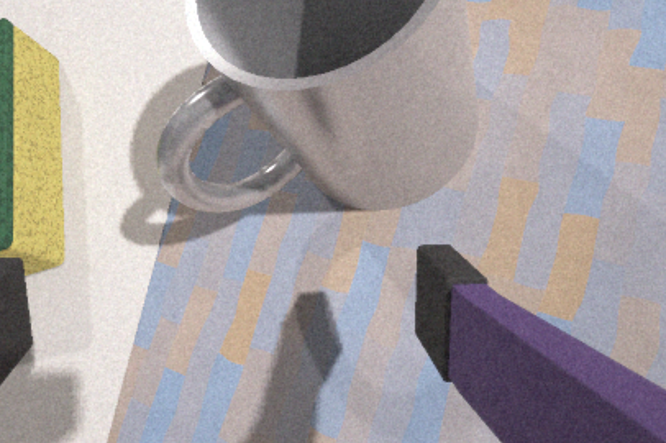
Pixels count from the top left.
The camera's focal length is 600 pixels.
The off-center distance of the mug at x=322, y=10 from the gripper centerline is 3.2 cm to the right.
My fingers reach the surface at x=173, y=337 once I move 2.4 cm to the left, 4.8 cm down and 7.8 cm forward.
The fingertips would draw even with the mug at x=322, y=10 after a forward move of 8.0 cm.
